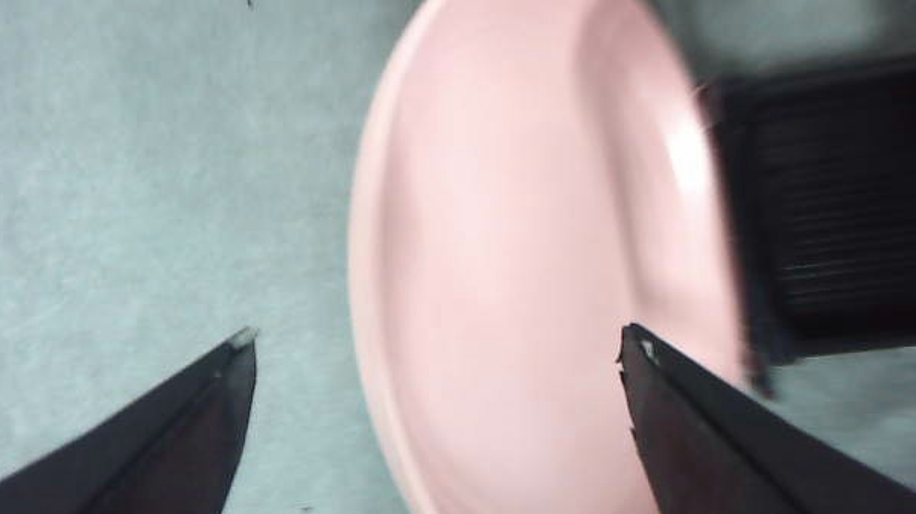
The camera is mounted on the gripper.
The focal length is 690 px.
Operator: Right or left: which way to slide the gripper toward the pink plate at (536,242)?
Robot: Right
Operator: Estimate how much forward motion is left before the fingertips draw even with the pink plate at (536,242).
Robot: 5.0 in
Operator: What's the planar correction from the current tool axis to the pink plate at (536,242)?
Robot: Right by 1.4 in / down by 1.5 in
